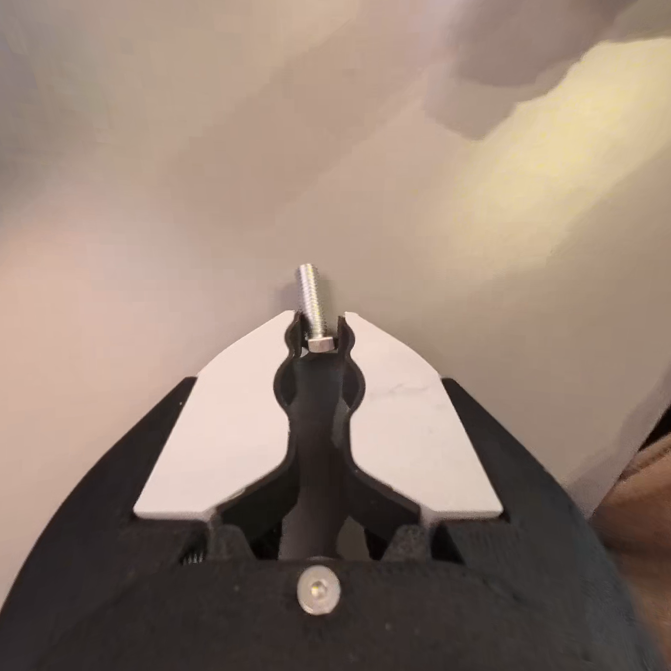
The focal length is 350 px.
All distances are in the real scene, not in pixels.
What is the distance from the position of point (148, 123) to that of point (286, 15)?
0.273ft

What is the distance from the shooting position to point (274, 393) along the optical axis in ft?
0.288

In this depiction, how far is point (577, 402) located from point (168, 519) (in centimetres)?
16.4

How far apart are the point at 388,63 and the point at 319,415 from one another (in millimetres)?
166

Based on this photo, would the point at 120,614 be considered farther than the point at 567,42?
No

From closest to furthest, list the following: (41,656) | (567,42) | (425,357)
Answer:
(41,656), (425,357), (567,42)

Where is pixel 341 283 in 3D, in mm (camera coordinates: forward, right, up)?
(153, 2, 22)

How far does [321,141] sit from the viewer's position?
0.531ft

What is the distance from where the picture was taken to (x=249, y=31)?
166 millimetres

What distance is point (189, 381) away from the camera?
0.090 m

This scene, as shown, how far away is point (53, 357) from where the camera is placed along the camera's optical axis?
0.450ft

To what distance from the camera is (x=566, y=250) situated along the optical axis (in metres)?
0.165

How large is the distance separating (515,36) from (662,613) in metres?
0.245

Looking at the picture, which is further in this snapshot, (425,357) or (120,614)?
(425,357)

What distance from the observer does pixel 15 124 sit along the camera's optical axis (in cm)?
15.0

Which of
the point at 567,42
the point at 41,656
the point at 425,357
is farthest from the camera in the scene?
the point at 567,42

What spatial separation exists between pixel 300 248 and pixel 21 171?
0.406 feet

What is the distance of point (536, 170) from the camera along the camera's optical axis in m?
0.169

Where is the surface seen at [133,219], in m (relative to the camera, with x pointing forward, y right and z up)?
(0.149, -0.087, 0.049)

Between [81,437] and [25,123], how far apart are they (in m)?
0.138

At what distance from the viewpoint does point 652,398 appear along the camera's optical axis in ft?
0.519

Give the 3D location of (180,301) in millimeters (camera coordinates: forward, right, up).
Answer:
(146, -66, 14)

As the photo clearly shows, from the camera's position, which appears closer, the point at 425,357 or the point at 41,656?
the point at 41,656
